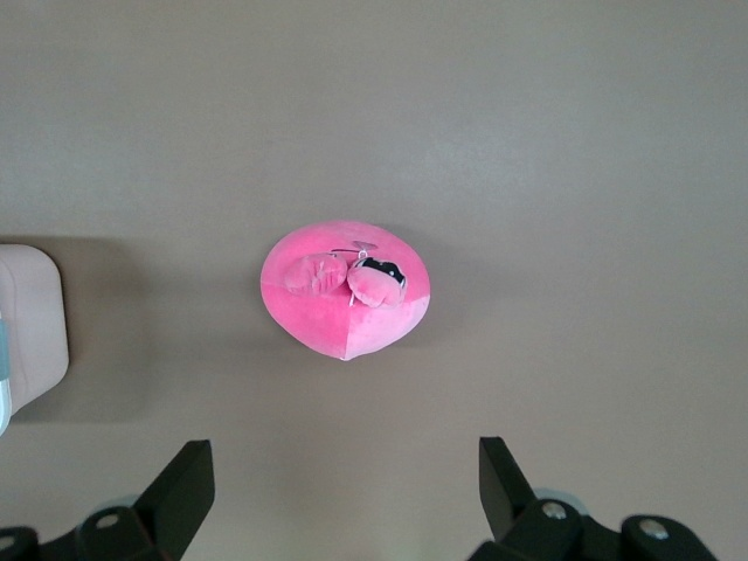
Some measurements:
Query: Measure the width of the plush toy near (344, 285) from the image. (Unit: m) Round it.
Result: 0.16 m
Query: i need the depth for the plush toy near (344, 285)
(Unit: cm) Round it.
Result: 43 cm
